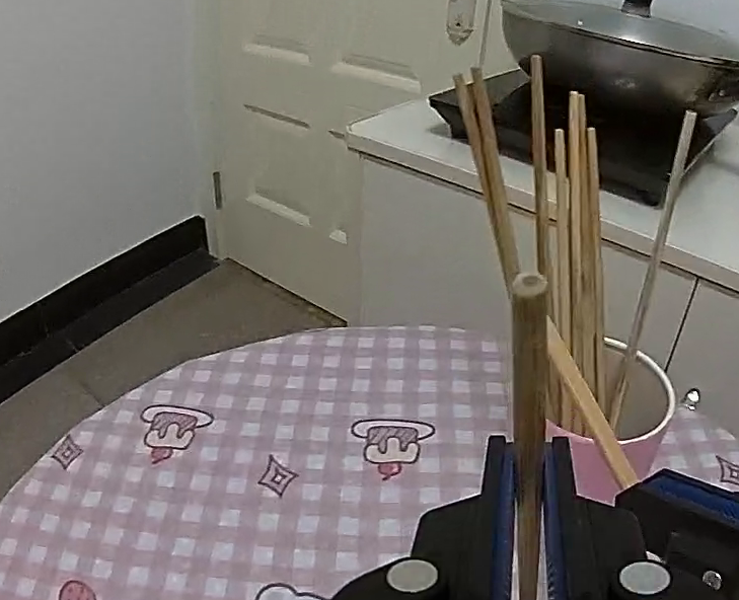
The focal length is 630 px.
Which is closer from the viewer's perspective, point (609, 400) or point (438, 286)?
point (609, 400)

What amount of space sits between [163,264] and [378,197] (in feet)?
4.254

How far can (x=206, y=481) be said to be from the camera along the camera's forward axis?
1.217 feet

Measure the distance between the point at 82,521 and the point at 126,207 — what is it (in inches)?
57.52

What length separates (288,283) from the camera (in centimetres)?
174.1

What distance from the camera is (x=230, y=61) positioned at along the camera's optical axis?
150.0 cm

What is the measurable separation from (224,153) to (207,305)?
0.412 meters

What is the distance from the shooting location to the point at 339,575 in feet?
1.044

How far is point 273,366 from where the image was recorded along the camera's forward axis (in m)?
0.459

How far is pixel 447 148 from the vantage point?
24.84 inches

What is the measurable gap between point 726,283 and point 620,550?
1.500 ft

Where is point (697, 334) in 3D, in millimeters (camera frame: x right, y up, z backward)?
(285, -31, -497)

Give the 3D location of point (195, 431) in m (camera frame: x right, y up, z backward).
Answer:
(-0.120, -0.085, -0.405)

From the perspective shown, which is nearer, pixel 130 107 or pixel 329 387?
pixel 329 387

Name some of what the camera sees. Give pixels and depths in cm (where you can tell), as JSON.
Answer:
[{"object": "cup", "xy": [641, 426]}, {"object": "lidded wok", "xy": [625, 51], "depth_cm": 53.1}]

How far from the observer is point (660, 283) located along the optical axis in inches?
19.75

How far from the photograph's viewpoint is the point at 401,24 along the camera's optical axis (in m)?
1.129

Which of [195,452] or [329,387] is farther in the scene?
[329,387]
